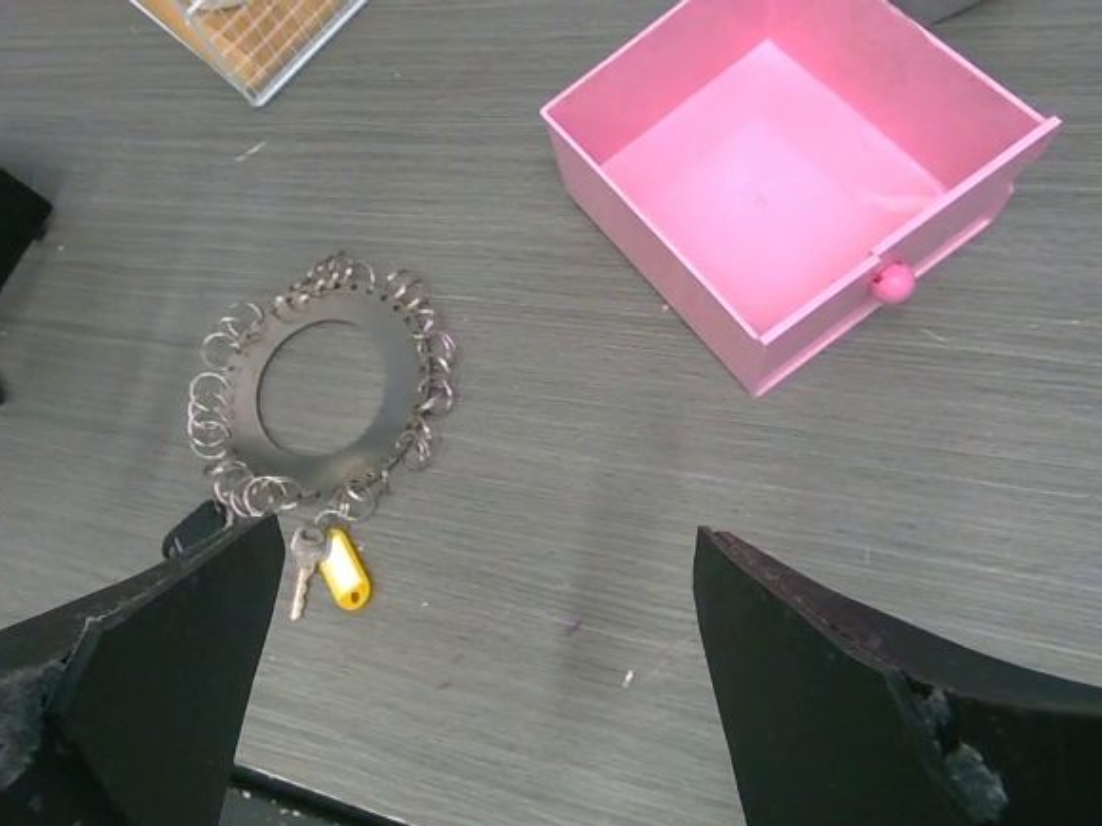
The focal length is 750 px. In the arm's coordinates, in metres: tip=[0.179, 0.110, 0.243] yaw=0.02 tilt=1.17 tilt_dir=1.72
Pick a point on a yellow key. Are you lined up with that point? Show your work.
Yellow key: pixel (342, 566)
Where the gripper would land if lowered straight down: (628, 619)
Offset right in the picture ≈ -0.151 m
Offset up in the picture ≈ 0.029 m
Picture right, in the arm's axes = (cos(yaw), sin(yaw)) = (cos(0.02), sin(0.02)) = (1.000, 0.020)
Picture up, in the arm's axes = (-sin(yaw), cos(yaw)) = (-0.020, 1.000)
Move = offset right × picture right + offset up × picture up = -0.151 × (1.000, 0.020) + 0.029 × (-0.020, 1.000) = (-0.152, 0.026) m
Target = tip + move = (0.179, 0.110) + (-0.152, 0.026) = (0.027, 0.136) m
Distance to move = √((-0.152)² + 0.026²) = 0.154 m
Lined up (within 0.02 m)? 0.154 ≥ 0.02, so no
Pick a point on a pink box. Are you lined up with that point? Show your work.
Pink box: pixel (646, 238)
Where the gripper would land if lowered straight down: (628, 619)
Offset right in the picture ≈ 0.023 m
Offset up in the picture ≈ 0.172 m
Picture right, in the arm's axes = (cos(yaw), sin(yaw)) = (cos(0.02), sin(0.02)) = (1.000, 0.020)
Picture up, in the arm's axes = (-sin(yaw), cos(yaw)) = (-0.020, 1.000)
Move = offset right × picture right + offset up × picture up = 0.023 × (1.000, 0.020) + 0.172 × (-0.020, 1.000) = (0.020, 0.172) m
Target = tip + move = (0.179, 0.110) + (0.020, 0.172) = (0.199, 0.282) m
Distance to move = √(0.020² + 0.172²) = 0.173 m
Lined up (within 0.02 m)? 0.173 ≥ 0.02, so no
